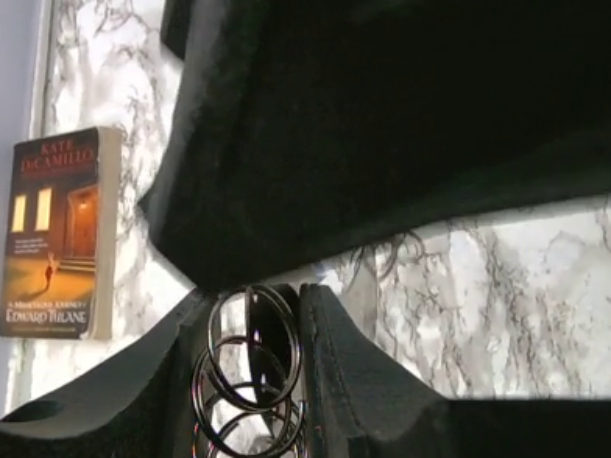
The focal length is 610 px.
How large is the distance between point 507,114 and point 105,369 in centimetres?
6.8

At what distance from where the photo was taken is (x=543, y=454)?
0.033 metres

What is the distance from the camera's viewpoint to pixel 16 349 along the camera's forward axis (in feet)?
1.967

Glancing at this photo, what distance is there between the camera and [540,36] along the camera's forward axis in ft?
0.166

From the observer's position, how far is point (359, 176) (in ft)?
0.201

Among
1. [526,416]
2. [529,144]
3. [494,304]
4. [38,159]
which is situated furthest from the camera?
[38,159]

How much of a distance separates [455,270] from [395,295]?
4.9cm

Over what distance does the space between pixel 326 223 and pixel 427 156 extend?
0.043ft

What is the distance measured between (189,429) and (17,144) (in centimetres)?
59.8

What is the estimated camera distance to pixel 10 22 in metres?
0.630

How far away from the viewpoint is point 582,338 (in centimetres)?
41.5

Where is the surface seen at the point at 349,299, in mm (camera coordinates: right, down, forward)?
(34, 55, 478)

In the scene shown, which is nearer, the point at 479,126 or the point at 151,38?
the point at 479,126

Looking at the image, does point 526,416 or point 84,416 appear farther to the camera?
point 84,416

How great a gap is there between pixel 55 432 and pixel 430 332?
412 mm

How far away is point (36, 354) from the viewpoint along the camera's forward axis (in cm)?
58.7

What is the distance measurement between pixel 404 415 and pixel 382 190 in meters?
0.029

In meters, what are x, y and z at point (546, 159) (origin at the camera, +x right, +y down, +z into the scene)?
(0.022, -0.006, 0.056)

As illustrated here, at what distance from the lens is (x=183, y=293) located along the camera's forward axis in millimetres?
534

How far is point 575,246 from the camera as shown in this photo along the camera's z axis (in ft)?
1.392

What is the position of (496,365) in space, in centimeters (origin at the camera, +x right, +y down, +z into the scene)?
(13.4, 9.5, 43.2)

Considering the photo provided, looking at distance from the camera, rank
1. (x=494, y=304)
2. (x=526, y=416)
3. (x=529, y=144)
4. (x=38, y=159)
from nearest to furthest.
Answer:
(x=526, y=416) → (x=529, y=144) → (x=494, y=304) → (x=38, y=159)
